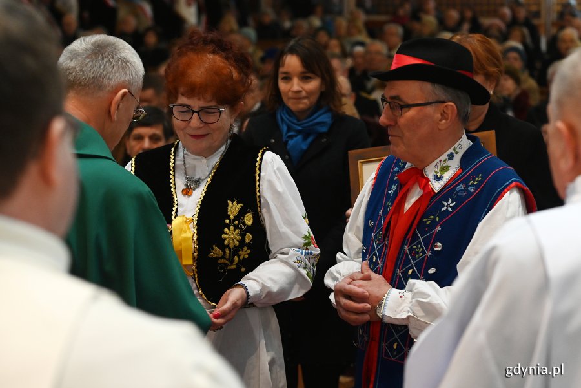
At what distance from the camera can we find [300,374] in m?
4.59

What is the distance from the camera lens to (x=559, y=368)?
57.2 inches

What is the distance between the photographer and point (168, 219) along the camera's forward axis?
2785 mm

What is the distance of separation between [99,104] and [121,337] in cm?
136

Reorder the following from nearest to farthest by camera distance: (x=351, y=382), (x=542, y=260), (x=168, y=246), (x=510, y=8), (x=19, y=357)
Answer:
(x=19, y=357) → (x=542, y=260) → (x=168, y=246) → (x=351, y=382) → (x=510, y=8)

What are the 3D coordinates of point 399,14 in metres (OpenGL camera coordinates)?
(2.23, 3.67, -15.58)

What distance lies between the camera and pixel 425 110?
2.61 metres

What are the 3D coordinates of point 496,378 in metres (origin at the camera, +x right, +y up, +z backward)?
(0.40, -0.36, -1.48)

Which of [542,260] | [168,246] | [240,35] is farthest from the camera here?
[240,35]

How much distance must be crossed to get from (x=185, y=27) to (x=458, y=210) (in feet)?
34.8

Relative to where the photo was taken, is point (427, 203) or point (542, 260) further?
point (427, 203)

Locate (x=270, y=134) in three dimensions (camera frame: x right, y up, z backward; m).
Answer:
(-0.11, 0.31, -3.93)

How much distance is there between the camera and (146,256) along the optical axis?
209cm

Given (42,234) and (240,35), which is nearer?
(42,234)

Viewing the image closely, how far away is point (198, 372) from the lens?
3.30ft

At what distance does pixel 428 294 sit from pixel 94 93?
1192 mm

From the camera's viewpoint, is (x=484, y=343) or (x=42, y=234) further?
(x=484, y=343)

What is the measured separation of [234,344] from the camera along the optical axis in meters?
2.82

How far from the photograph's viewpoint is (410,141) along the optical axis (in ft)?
8.65

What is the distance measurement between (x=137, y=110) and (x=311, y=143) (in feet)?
4.60

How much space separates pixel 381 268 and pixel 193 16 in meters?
10.8

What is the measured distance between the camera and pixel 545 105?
6.84 m

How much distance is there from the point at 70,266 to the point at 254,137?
206 cm
